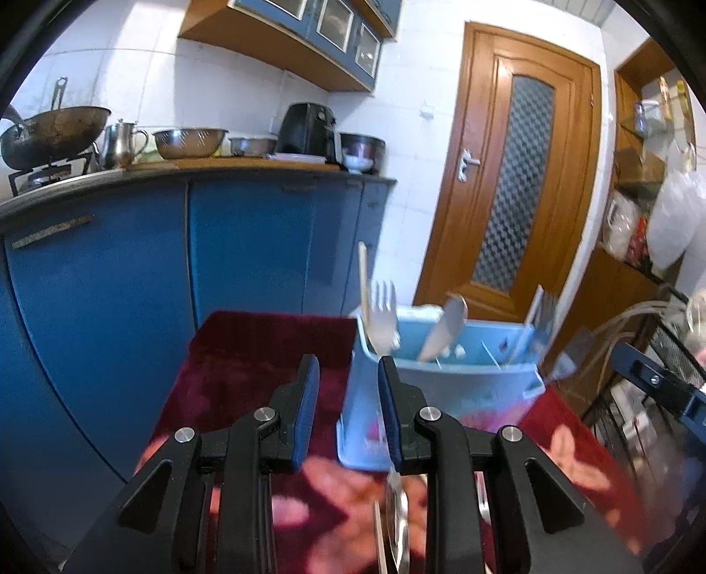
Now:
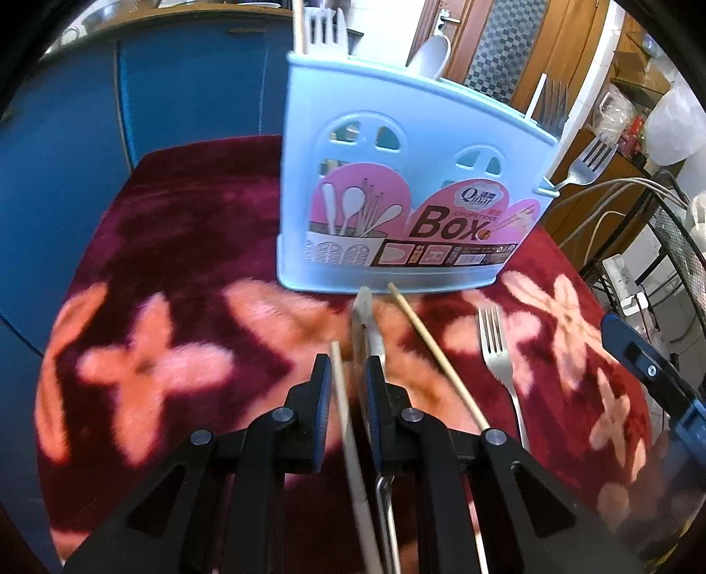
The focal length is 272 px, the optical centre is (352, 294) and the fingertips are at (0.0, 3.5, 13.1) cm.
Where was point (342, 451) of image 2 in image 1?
[377, 562]
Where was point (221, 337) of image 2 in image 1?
[300, 495]
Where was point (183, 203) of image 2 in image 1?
[258, 381]
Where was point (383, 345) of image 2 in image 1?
[407, 503]
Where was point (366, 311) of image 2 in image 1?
[395, 484]
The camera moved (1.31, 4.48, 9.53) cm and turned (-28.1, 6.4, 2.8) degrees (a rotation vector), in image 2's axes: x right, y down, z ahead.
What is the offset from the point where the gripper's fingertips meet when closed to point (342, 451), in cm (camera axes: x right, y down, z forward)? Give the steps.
Same point in image 1: (377, 562)
Lens distortion: too large to triangulate
Estimated depth ≈ 11.6 cm
Right of the camera ≈ -0.5 cm
Down from the camera ≈ 7.6 cm
Offset = (right, down, depth) - fingertips = (-0.5, 7.6, 11.6) - (0.0, 3.5, 13.1) = (-0.5, 4.1, -1.5) cm
Would closing now pinch that exact spot? no
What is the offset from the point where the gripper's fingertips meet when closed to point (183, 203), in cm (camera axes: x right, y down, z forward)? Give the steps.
Same point in image 1: (258, 381)
Lens distortion: too large to triangulate
Estimated depth ≈ 20.9 cm
Right of the camera ≈ -15.9 cm
Down from the camera ≈ -8.5 cm
Offset = (right, down, depth) - fingertips = (-15.9, -8.5, 20.9) - (0.0, 3.5, 13.1) = (-15.9, -12.0, 7.8) cm
Would closing now pinch that exact spot? no
